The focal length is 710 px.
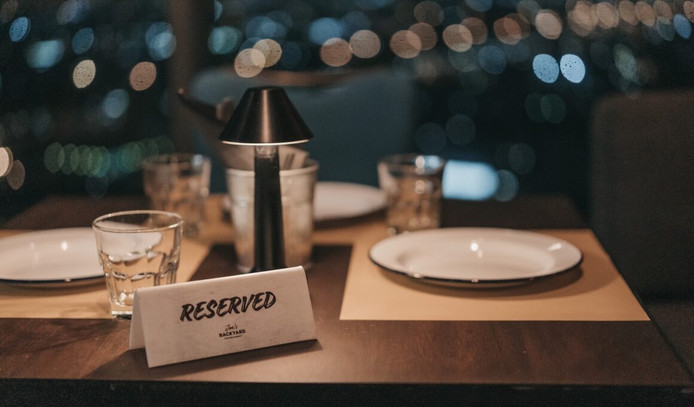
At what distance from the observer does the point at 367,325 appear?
918 mm

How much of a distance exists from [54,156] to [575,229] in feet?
7.18

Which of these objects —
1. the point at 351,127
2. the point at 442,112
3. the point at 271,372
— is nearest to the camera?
the point at 271,372

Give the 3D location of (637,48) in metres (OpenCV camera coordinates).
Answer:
(1.20, -0.64, 2.93)

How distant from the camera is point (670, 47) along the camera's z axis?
2852 mm

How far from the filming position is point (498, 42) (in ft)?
9.96

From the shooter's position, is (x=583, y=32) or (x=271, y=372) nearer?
(x=271, y=372)

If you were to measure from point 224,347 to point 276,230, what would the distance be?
0.85 feet

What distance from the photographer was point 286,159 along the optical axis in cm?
115

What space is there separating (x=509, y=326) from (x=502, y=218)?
0.62 meters

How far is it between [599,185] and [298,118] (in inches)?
36.0

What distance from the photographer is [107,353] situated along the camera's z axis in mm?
843

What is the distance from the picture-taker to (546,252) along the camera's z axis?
3.94 ft

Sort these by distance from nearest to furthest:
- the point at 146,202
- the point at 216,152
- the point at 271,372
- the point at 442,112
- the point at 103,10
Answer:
the point at 271,372 < the point at 216,152 < the point at 146,202 < the point at 103,10 < the point at 442,112

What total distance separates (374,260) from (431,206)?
323mm

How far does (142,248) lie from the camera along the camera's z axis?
0.94 metres

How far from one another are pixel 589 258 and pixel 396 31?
6.49ft

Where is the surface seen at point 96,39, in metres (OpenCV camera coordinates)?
(-0.98, -0.64, 2.78)

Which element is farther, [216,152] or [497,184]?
[497,184]

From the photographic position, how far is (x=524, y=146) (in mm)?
3312

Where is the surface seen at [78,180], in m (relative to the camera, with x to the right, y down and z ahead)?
(-1.15, -0.10, 3.04)

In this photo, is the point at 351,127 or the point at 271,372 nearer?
the point at 271,372

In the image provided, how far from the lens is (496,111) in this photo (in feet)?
10.6
